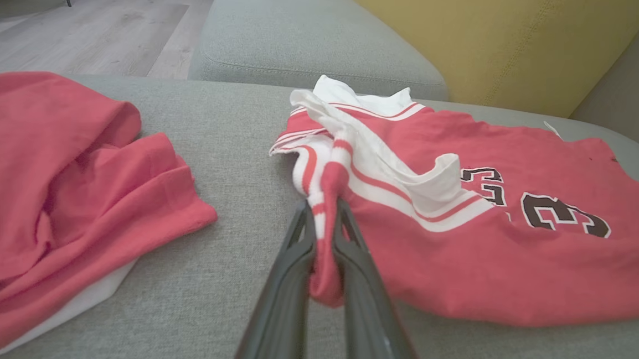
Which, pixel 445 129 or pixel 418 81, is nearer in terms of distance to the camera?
pixel 445 129

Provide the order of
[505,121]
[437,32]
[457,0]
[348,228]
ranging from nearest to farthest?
1. [348,228]
2. [505,121]
3. [457,0]
4. [437,32]

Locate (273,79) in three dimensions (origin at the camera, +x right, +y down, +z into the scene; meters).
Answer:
(-0.083, -0.182, 0.494)

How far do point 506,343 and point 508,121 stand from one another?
1.106ft

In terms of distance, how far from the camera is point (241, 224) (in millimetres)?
175

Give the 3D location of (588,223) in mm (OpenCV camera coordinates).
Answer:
(228, 37, 216)

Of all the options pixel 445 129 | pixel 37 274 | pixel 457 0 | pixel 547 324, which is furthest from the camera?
pixel 457 0

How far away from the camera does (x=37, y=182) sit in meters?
0.139

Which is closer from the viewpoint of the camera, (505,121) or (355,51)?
(505,121)

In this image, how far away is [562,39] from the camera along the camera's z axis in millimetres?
494

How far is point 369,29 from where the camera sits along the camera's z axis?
69.1 cm

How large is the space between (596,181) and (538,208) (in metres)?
0.121

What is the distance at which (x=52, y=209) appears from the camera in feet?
0.467

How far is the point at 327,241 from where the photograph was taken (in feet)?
0.271

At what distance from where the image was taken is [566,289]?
6.53 inches

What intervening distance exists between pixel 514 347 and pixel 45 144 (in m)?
0.296

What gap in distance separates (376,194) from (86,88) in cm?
25.4

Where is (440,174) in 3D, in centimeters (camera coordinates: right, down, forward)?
(8.0, -0.3, 17.7)

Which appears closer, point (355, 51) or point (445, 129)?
point (445, 129)

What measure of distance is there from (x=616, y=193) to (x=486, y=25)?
457 mm

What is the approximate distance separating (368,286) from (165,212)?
0.140 metres

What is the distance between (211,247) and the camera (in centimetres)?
16.0

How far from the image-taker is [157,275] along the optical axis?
144 mm
